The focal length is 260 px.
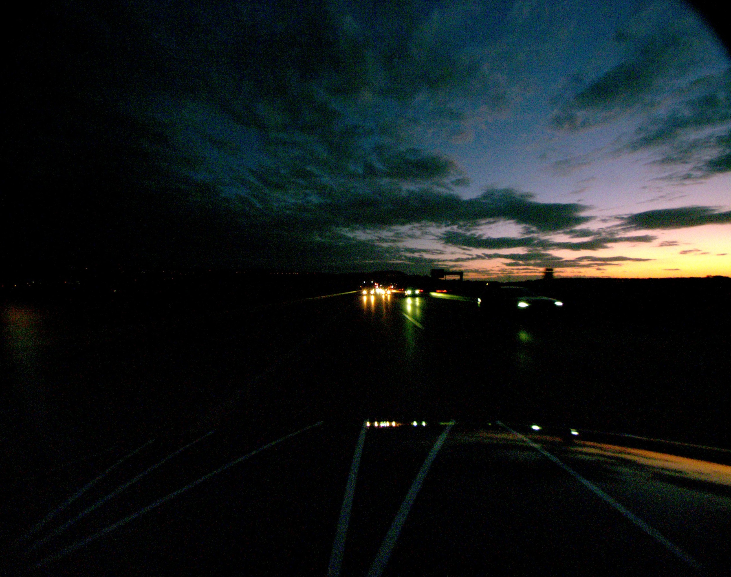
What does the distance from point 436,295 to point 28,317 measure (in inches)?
1650

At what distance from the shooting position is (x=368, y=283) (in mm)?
65457

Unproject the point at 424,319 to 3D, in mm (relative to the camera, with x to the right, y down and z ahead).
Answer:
(2906, 1408, 12979)

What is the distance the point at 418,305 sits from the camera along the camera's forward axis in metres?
23.2

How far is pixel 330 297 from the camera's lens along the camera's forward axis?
132ft

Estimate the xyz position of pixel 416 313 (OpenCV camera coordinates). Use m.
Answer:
(3.10, 1.37, 16.07)

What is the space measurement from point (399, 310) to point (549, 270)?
3873 cm

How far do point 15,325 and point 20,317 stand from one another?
2.52m

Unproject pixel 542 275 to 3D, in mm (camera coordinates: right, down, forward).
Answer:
(30255, -2827, 44295)

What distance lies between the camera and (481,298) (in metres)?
14.8

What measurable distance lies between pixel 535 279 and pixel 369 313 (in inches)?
1599

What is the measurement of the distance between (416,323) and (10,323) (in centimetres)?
3013

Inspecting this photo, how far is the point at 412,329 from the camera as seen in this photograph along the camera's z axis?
9993 mm

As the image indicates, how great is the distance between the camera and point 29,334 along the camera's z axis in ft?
53.1

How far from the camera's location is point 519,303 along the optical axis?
13.2 m

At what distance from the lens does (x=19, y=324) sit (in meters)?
19.3

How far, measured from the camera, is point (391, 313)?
16.5m
